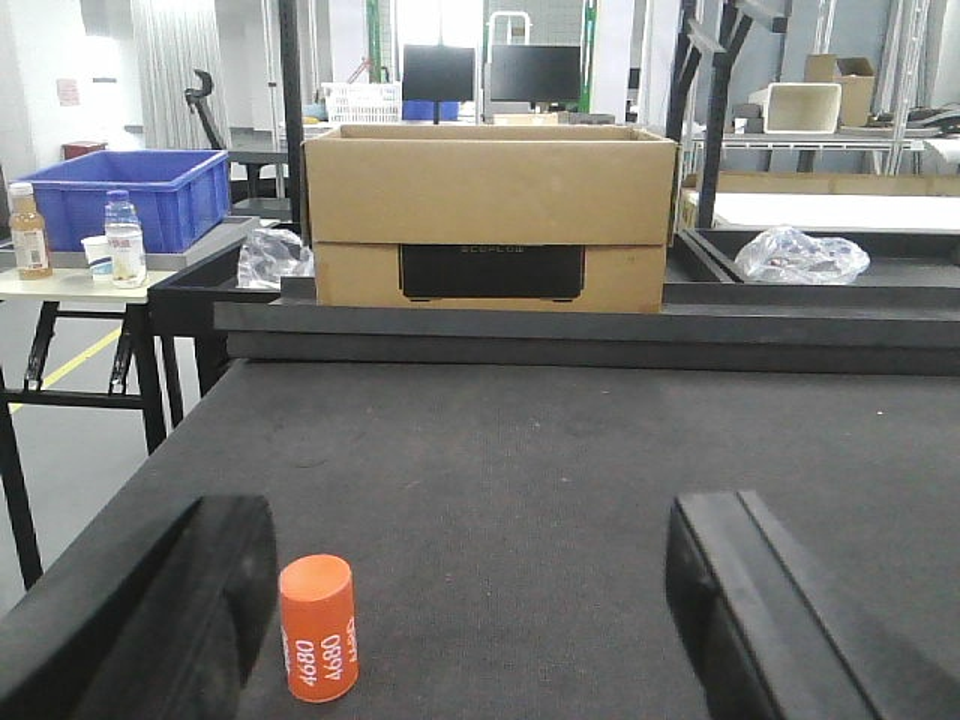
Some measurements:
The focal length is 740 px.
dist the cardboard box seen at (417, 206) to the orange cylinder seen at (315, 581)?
57.3 cm

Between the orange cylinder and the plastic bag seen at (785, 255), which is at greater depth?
the plastic bag

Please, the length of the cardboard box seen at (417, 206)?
45.3 cm

